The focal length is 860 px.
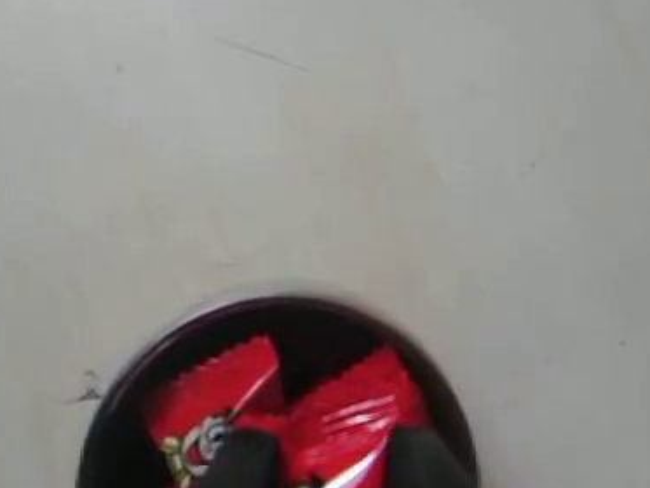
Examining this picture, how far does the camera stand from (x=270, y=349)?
14.5 centimetres

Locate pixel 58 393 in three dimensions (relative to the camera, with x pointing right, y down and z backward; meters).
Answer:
(-0.068, 0.038, -0.220)

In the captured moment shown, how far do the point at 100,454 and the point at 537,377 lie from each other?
0.400 feet

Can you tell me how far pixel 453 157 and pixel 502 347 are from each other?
5.2 centimetres

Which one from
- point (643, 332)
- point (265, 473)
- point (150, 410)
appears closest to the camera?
point (265, 473)

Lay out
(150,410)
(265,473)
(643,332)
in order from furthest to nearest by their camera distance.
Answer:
1. (643,332)
2. (150,410)
3. (265,473)

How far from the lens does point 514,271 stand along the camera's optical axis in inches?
8.88

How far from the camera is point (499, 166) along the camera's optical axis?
22.8cm

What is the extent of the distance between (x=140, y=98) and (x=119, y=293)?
5.2cm

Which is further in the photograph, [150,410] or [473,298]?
[473,298]

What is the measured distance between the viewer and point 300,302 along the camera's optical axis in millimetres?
150

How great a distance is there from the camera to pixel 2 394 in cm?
22.0

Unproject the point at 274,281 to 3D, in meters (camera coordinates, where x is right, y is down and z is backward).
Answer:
(-0.013, 0.010, -0.224)

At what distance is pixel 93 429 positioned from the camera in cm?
14.4

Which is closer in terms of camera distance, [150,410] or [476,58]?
[150,410]

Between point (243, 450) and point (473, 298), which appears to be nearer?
point (243, 450)

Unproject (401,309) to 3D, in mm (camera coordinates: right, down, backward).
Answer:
(20, 17, -224)

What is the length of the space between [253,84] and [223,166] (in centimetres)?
2.3

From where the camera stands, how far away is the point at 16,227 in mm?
224

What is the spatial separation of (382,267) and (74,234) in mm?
81

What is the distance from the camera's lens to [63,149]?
0.23 m

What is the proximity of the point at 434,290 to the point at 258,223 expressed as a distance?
0.162 ft

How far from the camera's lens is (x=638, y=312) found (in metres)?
0.23
